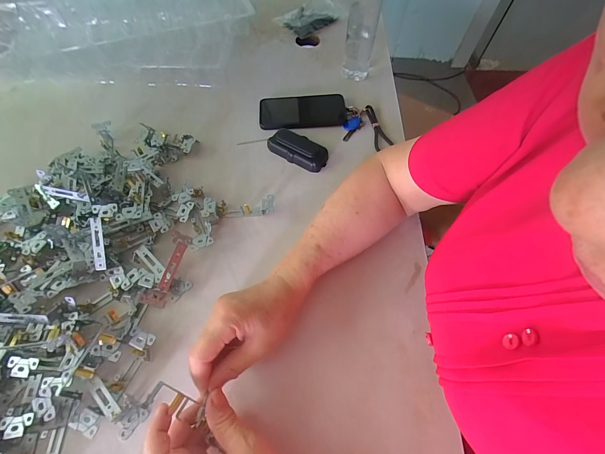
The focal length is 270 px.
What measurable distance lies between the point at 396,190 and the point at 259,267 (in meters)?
0.218

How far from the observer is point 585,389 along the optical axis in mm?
161

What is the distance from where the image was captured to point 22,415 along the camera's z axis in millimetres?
284

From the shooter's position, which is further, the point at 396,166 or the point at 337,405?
the point at 396,166

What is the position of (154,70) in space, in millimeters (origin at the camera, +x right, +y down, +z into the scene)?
(-253, -267, 462)

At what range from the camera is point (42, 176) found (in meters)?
0.398

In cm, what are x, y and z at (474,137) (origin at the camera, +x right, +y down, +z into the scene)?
(17.3, -9.1, 27.3)

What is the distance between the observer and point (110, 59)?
43.4 cm

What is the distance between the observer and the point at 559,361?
17.0 cm

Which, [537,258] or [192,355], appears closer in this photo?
[537,258]

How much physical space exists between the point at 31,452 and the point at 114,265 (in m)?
0.210

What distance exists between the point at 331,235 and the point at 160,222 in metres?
0.250

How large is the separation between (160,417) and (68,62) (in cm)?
53.0

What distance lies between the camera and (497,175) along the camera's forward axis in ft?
0.825

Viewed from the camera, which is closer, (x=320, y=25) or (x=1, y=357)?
(x=1, y=357)

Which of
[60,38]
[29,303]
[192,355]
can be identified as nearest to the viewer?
[192,355]

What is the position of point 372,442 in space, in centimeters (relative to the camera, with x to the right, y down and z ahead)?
(7.4, 23.0, 28.9)

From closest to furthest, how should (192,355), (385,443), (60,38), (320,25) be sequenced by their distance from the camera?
(192,355), (385,443), (60,38), (320,25)

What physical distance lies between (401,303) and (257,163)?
321mm

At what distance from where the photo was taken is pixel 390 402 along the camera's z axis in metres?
0.309

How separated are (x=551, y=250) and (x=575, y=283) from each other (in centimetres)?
2.6

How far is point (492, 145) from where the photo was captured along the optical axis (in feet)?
0.838

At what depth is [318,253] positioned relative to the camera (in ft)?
1.096
